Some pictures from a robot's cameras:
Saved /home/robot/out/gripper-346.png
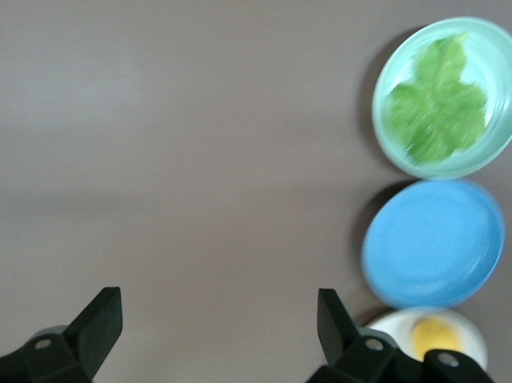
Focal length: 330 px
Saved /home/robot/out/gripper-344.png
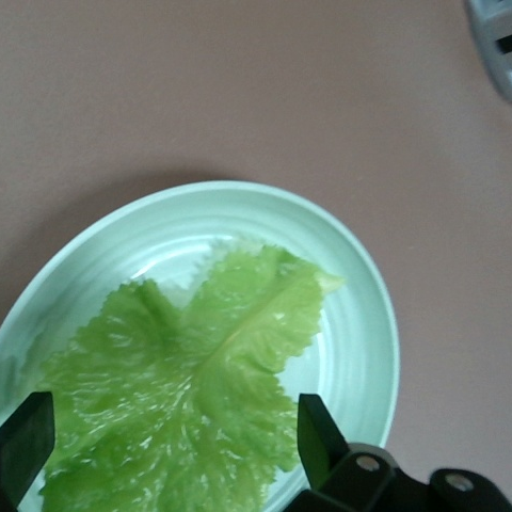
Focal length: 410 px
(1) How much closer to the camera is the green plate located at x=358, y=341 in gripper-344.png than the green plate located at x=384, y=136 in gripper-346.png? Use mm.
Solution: 223 millimeters
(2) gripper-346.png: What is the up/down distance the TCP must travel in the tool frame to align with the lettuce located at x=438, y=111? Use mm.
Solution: up by 129 millimeters
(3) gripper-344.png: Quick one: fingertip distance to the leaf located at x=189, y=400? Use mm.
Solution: approx. 13 millimeters
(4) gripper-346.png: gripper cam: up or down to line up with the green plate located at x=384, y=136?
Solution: up
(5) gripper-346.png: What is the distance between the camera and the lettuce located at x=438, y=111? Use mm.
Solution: approx. 434 millimeters
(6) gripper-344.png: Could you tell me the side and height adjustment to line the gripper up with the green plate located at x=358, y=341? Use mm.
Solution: right by 92 millimeters, up by 16 millimeters
